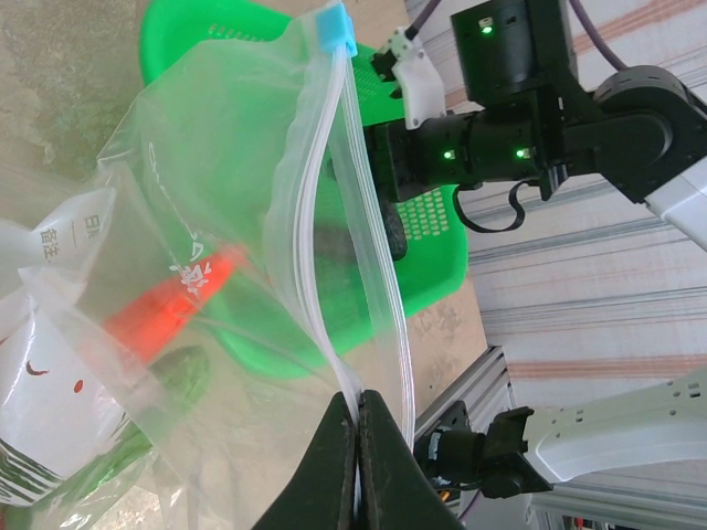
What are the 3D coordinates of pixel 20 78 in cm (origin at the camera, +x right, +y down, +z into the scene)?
(-21.1, -11.8, 27.4)

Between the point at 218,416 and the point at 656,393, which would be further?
the point at 656,393

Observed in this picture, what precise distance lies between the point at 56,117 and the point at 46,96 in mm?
14

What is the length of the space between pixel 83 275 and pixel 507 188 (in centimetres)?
68.2

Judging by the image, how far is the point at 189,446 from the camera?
315 millimetres

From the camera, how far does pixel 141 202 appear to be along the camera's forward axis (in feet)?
0.938

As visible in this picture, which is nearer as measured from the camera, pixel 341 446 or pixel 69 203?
pixel 341 446

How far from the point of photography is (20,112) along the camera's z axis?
271 mm

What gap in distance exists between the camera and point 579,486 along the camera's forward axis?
30.74 inches

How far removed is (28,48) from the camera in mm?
281

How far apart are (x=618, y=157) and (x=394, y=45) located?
0.182m

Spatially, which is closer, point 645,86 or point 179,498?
point 645,86

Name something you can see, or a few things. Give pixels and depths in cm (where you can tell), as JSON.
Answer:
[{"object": "green cucumber", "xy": [177, 375], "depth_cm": 30.4}, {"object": "pale zipper", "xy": [306, 221]}, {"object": "blue slider", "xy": [335, 22]}, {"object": "red chili", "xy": [166, 304]}]

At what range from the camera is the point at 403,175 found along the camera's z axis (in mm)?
358

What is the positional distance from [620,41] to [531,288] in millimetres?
407

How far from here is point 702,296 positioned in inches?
24.70

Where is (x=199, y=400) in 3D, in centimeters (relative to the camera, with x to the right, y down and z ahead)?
(-11.2, 10.3, 32.0)

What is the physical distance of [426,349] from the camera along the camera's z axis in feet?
1.994
